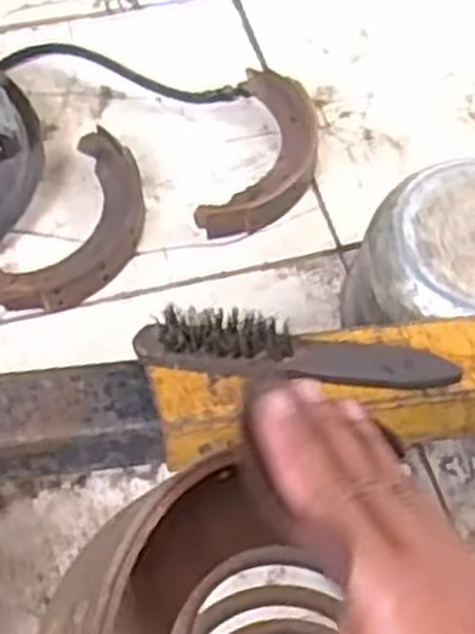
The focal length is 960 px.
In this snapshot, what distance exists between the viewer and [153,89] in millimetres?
1097

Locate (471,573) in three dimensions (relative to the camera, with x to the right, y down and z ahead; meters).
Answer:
(0.081, 0.088, 0.322)

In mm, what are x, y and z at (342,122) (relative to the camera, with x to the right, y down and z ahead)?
(116, -212, 1074)

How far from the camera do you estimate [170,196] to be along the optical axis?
1.01 meters

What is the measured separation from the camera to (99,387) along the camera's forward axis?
2.300ft

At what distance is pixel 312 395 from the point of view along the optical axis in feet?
1.16

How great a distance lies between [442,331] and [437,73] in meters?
0.49

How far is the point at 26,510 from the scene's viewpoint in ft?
2.68

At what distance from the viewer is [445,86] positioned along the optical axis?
110.4 centimetres

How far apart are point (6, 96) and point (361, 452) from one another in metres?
0.75

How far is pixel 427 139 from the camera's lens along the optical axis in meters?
1.06

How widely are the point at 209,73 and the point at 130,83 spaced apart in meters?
0.09

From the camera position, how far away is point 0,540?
0.80 metres

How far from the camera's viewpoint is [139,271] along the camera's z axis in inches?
37.93

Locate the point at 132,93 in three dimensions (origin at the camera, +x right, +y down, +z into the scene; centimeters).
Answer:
(-11.5, -24.4, 109.3)

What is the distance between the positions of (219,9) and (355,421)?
0.90m

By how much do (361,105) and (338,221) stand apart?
167 millimetres
